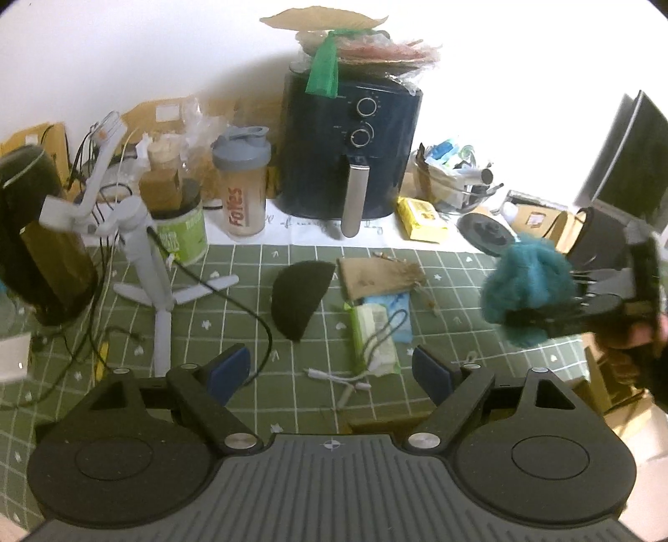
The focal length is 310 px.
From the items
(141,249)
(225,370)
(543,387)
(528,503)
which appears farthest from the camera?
(141,249)

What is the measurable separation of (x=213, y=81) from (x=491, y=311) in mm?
840

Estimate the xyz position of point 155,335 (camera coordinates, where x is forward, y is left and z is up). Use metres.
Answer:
(0.366, 0.237, -0.077)

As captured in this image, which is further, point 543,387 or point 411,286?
point 411,286

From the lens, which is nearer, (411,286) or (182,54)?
(411,286)

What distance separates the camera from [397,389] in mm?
387

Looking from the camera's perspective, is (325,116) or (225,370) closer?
(225,370)

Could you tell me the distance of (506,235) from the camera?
2.176ft

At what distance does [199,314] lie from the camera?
1.387 feet

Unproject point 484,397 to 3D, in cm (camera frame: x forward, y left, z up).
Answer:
(7.9, -4.5, -3.5)

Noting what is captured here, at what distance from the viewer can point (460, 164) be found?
23.46 inches

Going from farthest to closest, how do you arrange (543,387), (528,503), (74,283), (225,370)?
(74,283), (225,370), (543,387), (528,503)

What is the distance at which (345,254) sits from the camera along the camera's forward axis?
551 millimetres

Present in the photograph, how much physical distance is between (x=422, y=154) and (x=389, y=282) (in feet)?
1.011

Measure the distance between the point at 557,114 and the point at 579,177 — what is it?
34.2 centimetres

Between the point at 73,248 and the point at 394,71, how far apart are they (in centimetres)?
56.3

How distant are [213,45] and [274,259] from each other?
62.2 cm

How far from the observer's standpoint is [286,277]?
43.8cm

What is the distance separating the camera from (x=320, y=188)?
54.7 cm

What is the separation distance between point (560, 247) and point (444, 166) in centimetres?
37.1

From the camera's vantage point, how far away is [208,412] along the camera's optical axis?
69 mm

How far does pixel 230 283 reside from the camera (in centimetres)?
46.5

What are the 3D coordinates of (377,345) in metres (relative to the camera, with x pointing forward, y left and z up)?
(0.400, -0.061, -0.088)
